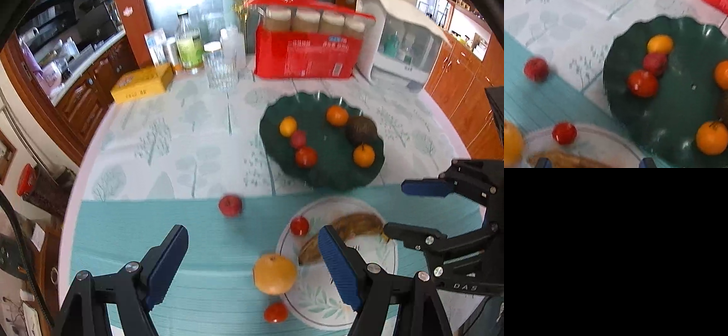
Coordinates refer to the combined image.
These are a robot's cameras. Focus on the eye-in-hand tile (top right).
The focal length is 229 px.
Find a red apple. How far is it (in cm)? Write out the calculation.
Pixel: (536, 69)
Opposite edges: (533, 81), (541, 57)
Apparent span = √((541 - 533)² + (81 - 57)²) = 25 px
Physical span ≈ 3.3 cm
Distance from the camera = focal length · physical span / apparent span = 229 · 3.3 / 25 = 30.2 cm
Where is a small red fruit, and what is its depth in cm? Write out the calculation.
Pixel: (564, 133)
Opposite edges: (551, 133), (577, 133)
Apparent span = 577 - 551 = 26 px
Physical span ≈ 2.9 cm
Distance from the camera = focal length · physical span / apparent span = 229 · 2.9 / 26 = 25.5 cm
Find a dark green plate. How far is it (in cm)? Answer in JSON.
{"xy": [684, 146], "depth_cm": 25.1}
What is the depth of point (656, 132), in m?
0.26
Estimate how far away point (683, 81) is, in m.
0.30
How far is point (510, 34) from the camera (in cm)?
35.8
